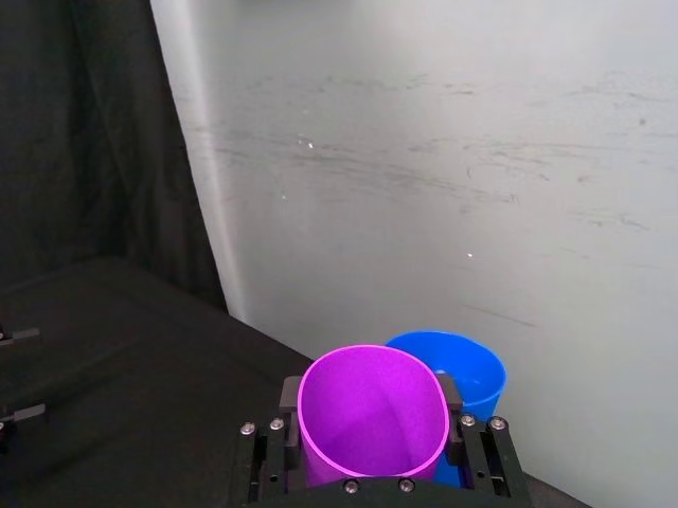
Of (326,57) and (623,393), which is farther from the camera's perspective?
(326,57)

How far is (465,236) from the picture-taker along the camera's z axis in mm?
634

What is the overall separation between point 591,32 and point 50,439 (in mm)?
697

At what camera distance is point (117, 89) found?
790 mm

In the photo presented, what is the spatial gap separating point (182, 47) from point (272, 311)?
63.0 centimetres

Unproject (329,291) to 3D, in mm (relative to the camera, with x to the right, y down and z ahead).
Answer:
(-17, 78, 881)

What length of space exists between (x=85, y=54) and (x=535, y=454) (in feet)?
3.435

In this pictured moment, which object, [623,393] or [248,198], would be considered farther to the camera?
[248,198]

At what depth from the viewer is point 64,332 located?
1.849 ft

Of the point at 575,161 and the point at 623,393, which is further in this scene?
the point at 623,393

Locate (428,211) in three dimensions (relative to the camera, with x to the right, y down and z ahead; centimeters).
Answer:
(14.3, -6.9, 65.9)

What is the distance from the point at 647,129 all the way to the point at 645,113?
0.056ft

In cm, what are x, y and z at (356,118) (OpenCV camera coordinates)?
(3.0, -22.5, 68.4)

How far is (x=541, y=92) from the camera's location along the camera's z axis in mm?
500

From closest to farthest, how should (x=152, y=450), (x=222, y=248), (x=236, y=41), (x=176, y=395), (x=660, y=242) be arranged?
1. (x=152, y=450)
2. (x=176, y=395)
3. (x=660, y=242)
4. (x=236, y=41)
5. (x=222, y=248)

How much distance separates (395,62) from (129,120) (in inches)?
21.39

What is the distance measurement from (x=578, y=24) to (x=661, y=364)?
1.392 ft

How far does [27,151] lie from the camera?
2.299 ft

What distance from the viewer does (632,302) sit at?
51.8cm

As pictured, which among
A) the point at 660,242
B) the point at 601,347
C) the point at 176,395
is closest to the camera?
the point at 176,395

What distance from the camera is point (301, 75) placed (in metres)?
0.723

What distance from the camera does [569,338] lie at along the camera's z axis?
58.7 cm

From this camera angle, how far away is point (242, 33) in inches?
30.52
